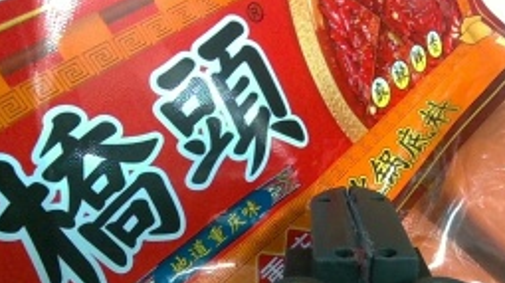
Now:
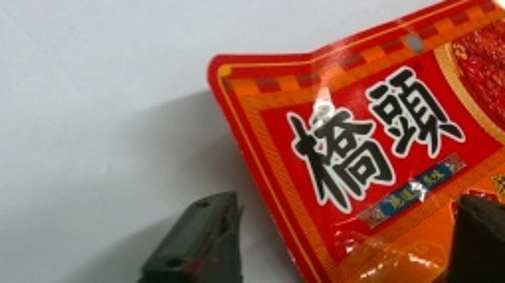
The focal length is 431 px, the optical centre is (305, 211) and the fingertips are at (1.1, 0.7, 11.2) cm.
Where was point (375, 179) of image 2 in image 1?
[151, 234]
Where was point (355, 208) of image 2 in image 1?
out of view
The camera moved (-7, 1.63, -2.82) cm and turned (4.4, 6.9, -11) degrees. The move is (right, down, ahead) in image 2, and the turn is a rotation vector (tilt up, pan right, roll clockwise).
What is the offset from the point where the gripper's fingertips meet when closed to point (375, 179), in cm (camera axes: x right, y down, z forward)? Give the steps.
Match in image 1: (151, 234)
Lens distortion: small
With the camera's turn undone = (151, 234) rotated by (-4.4, -6.9, 11) degrees = (84, 233)
Shift in x = 84 - 375 = -291 px
Pixels from centre = 84 - 305 = -221 px
Depth = (focal length * move right - pixels from centre * move ahead) / shift = (431 * (-7) - (-221) * (-2.82)) / (-291) = (-3017 - 623.22) / (-291) = -3640.22 / (-291) = 12.5 cm
Right of the camera = (x - centre x) * depth / focal length = (375 - 305) * 12.5 / 431 = 2.0 cm
Down from the camera = (y - centre y) * depth / focal length = (179 - 211) * 12.5 / 431 = -0.9 cm
From the fingertips = (right, down, depth) - fingertips = (2.0, -0.9, 12.5) - (1.1, 0.7, 11.2) = (0.9, -1.6, 1.3) cm
Would closing now pinch that exact spot? no
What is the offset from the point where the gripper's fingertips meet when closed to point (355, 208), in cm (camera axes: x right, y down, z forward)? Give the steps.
Match in image 1: out of view, so can't triangulate
Depth by eye ~ 12.1 cm
Right of the camera = (x - centre x) * depth / focal length = (355 - 305) * 12.1 / 431 = 1.4 cm
Down from the camera = (y - centre y) * depth / focal length = (208 - 211) * 12.1 / 431 = -0.1 cm
From the fingertips = (right, down, depth) - fingertips = (1.4, -0.1, 12.1) - (1.1, 0.7, 11.2) = (0.3, -0.8, 0.9) cm
Would closing now pinch that exact spot? maybe
